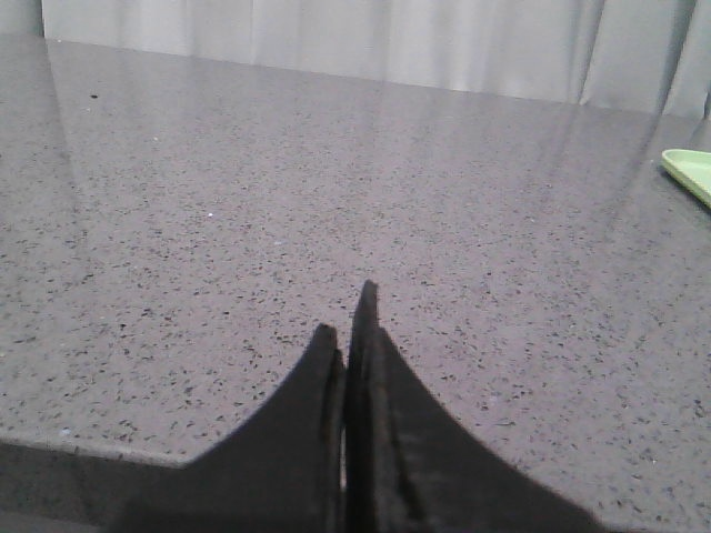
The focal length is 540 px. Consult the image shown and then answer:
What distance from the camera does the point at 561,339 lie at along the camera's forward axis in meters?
0.25

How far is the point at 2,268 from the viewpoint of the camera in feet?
0.86

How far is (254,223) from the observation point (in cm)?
32.8

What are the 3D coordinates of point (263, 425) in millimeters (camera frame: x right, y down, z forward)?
(-13, 26, 77)

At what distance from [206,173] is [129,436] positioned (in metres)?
0.24

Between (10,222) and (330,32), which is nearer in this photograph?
(10,222)

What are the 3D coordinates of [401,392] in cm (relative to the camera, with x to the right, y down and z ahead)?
(0.7, 2.4, 8.8)

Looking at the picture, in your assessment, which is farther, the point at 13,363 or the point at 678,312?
the point at 678,312

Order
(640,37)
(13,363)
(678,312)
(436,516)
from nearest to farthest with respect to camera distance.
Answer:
(436,516), (13,363), (678,312), (640,37)

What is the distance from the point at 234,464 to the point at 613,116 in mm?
732

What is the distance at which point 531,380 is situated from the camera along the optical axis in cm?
22.5

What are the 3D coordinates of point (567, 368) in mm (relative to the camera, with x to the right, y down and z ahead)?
(90, 54, 235)

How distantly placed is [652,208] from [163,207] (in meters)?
0.35

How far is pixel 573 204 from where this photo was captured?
40.1 centimetres

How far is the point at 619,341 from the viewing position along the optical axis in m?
0.26

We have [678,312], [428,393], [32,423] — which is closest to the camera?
[428,393]

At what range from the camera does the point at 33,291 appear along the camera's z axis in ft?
0.81

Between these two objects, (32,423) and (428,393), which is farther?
(32,423)

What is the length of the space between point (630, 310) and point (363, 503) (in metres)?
0.24

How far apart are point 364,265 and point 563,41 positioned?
55.1 cm

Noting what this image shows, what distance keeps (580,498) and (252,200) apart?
0.829ft

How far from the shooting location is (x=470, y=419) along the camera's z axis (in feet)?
0.67

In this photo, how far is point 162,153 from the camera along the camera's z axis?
41.6 cm
